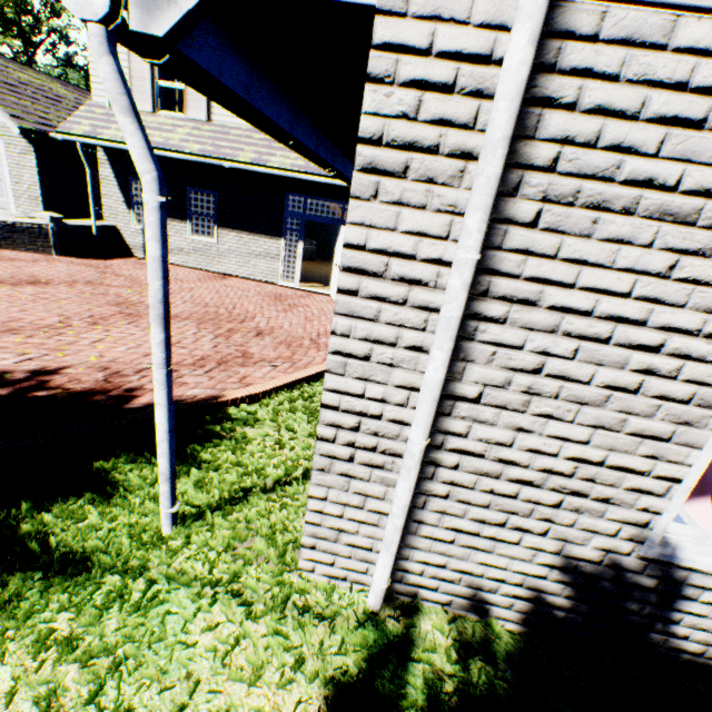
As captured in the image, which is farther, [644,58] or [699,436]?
[699,436]

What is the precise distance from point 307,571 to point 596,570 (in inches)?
77.0

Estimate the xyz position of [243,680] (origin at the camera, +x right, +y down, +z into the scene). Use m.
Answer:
(-0.66, 1.90, 2.08)

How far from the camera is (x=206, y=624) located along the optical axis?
2.34 metres

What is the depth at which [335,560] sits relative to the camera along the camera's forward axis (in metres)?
2.57

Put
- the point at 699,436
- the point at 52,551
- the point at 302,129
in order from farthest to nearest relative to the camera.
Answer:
the point at 302,129
the point at 52,551
the point at 699,436

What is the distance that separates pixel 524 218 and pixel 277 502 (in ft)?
9.85

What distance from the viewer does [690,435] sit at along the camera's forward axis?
1.90 metres

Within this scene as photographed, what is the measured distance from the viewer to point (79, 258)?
1084 cm

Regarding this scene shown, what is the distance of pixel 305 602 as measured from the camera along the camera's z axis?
2545 mm

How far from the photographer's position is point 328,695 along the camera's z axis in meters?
2.08

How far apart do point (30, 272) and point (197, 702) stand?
10002 mm

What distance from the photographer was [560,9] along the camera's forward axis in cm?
138

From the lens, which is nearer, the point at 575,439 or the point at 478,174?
the point at 478,174

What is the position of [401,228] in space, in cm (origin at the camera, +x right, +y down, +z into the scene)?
(22, -62, 174)

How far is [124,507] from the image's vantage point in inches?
114

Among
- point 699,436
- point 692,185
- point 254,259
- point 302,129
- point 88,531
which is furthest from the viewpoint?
point 254,259

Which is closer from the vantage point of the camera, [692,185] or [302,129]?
[692,185]

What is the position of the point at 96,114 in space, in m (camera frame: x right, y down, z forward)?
(-7.85, -7.31, 10.76)

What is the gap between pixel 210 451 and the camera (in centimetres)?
374

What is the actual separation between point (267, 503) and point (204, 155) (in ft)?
33.7

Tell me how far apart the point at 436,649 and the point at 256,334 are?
6145mm

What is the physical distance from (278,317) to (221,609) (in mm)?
6991
